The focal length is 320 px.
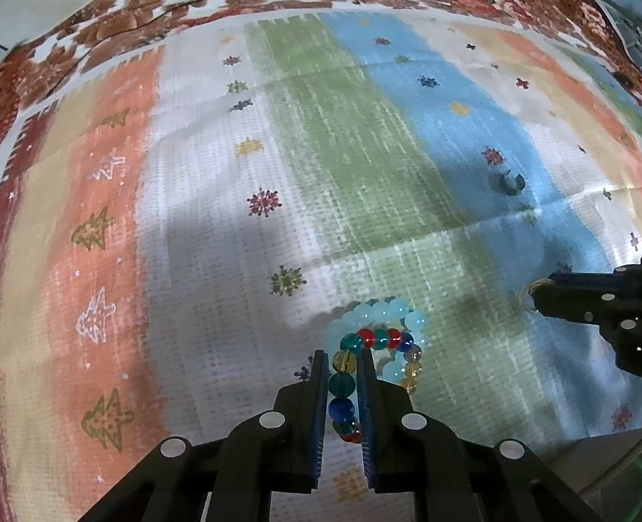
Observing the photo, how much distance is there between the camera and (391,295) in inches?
7.12

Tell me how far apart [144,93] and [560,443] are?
49.0 cm

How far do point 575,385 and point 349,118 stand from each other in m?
0.269

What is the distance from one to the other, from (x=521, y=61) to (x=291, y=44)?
346 mm

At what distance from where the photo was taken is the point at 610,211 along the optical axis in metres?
0.218

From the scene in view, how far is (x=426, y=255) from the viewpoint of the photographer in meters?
0.194

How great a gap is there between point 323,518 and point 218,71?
399 millimetres

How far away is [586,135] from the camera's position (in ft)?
0.882

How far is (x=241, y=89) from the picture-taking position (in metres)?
0.276

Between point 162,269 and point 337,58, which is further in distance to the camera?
point 337,58

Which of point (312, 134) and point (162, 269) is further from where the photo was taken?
point (312, 134)

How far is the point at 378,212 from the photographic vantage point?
20.7cm

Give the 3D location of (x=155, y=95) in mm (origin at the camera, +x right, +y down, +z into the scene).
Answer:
(-182, -181, 281)

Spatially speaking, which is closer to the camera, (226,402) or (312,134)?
(226,402)

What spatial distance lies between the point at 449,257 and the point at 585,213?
6.39 inches

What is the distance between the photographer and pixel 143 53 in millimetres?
339

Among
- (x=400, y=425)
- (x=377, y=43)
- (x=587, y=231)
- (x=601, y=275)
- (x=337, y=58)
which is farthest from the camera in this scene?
(x=377, y=43)

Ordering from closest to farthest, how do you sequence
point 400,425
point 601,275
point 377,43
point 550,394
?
point 400,425, point 601,275, point 550,394, point 377,43

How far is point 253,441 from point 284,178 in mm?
184

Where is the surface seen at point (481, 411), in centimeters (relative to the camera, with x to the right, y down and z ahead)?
(9.1, 8.4, 15.0)

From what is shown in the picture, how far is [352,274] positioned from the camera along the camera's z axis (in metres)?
0.187

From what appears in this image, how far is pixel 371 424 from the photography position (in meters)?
0.074

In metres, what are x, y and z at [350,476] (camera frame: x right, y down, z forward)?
(0.013, 0.108, 0.134)
